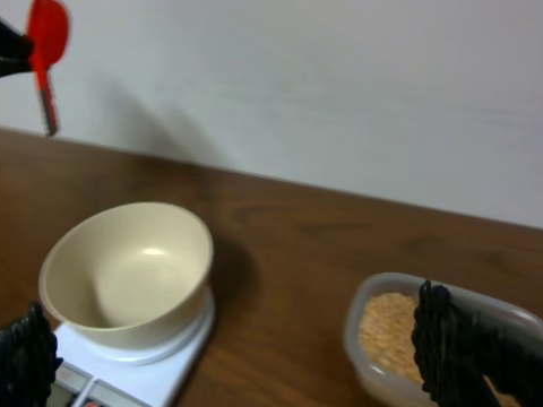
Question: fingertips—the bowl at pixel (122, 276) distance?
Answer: roughly 36cm

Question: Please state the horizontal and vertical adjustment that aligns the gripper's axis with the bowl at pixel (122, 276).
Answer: 12cm to the left, then 19cm down

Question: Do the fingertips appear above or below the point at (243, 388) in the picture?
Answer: above

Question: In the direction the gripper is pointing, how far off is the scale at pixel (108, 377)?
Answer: roughly 18cm

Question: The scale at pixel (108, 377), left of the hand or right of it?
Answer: left

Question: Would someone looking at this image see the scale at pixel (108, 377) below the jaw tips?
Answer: yes

